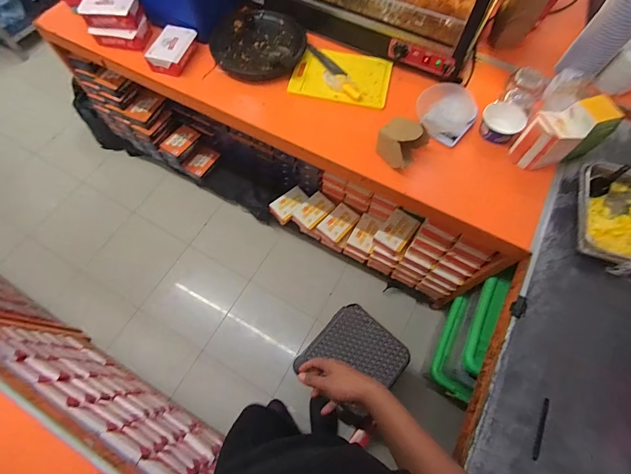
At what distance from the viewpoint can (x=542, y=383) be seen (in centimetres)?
82.1

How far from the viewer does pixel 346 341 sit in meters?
1.095

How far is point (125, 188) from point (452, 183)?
177.6 cm

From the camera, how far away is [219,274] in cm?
173.5

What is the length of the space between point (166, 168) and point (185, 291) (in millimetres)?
766

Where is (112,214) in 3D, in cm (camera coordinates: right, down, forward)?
(-116.7, -12.9, 188.7)

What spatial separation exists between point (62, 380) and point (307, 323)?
102.4 cm

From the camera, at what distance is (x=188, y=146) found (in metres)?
1.642

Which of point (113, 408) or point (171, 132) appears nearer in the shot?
point (113, 408)

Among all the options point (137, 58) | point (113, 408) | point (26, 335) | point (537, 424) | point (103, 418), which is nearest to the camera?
point (537, 424)

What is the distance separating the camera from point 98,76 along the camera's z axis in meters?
1.461

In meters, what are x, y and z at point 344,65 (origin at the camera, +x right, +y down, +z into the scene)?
(0.109, -0.648, 1.238)

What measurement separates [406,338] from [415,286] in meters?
0.298

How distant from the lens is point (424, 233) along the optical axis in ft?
4.138

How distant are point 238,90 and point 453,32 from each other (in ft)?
2.526

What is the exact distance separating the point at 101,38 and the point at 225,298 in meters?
1.202

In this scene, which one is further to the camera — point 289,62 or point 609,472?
point 289,62

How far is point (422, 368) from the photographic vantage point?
1520 millimetres

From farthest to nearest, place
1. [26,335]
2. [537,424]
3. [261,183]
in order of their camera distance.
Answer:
[261,183]
[26,335]
[537,424]

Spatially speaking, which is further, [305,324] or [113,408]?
[305,324]

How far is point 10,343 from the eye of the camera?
1.020m

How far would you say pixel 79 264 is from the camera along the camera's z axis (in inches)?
69.78

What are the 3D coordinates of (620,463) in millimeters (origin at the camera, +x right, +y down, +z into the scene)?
(760, 565, 817)
